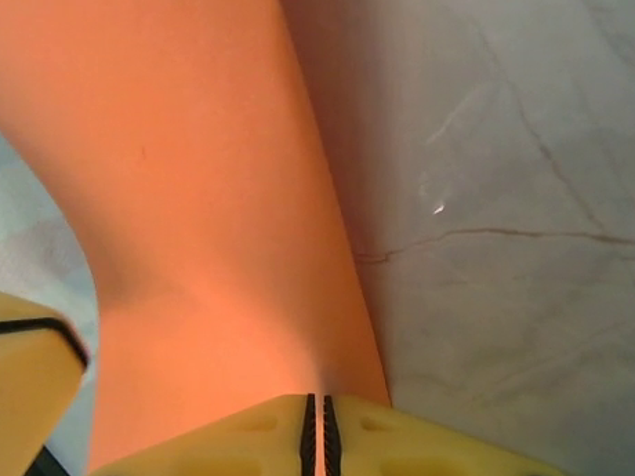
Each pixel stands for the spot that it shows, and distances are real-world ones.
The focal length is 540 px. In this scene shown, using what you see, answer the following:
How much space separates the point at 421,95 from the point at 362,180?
0.014 meters

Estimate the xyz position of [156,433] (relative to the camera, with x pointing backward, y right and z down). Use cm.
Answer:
(-14.4, -4.3, 5.2)

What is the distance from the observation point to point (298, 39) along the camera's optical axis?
0.206 ft

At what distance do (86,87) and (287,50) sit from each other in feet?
0.169

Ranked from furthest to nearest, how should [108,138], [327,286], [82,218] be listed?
[82,218] > [108,138] > [327,286]

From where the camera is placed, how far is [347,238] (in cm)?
7.3

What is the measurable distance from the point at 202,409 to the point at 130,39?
0.083 meters

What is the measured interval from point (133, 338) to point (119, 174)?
5.3 cm

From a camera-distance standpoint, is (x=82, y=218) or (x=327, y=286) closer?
(x=327, y=286)

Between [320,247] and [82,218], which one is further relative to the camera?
[82,218]

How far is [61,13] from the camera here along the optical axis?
91mm

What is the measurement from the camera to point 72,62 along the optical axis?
96mm

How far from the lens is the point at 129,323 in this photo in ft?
0.462

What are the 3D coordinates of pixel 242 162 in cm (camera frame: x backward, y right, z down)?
(-7.9, -1.1, -1.1)

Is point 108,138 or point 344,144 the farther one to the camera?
point 108,138

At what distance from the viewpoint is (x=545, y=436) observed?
65 millimetres

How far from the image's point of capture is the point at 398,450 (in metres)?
0.071

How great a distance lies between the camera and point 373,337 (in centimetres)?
7.9

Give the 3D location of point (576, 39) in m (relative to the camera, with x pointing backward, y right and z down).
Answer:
(-0.044, 0.021, -0.016)

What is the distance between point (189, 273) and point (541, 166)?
7.3 cm

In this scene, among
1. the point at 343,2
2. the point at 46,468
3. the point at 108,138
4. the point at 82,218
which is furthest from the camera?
the point at 46,468

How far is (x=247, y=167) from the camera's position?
0.078 m

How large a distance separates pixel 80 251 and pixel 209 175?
0.265 feet
